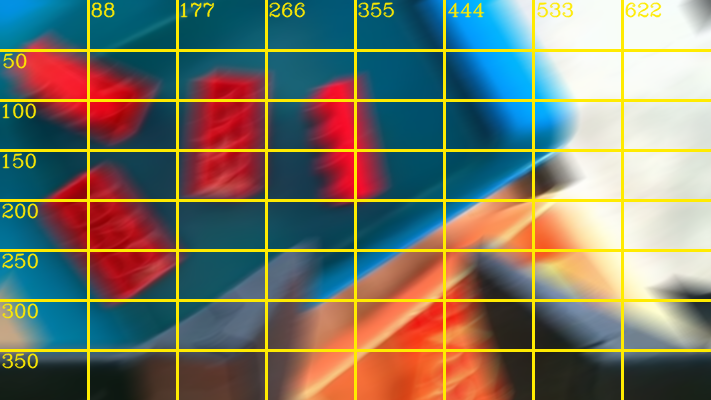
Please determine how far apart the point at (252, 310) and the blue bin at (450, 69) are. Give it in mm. 243 mm
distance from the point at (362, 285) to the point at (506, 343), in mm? 176 mm
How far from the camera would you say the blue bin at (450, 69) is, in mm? 276 mm
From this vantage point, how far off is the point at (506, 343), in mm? 85 mm
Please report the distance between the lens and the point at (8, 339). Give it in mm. 227 mm
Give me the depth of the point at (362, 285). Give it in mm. 258 mm
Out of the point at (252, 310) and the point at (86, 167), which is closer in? The point at (252, 310)
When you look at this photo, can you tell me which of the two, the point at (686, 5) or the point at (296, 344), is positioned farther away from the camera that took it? The point at (686, 5)
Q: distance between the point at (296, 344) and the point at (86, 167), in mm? 209 mm
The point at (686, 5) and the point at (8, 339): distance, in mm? 1867 mm
